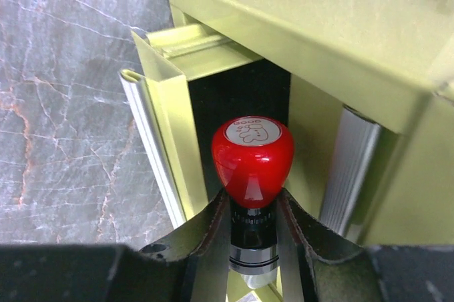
* **TCP-closest the open drawer at (165, 113) or the red-capped stamp at (252, 160):** red-capped stamp
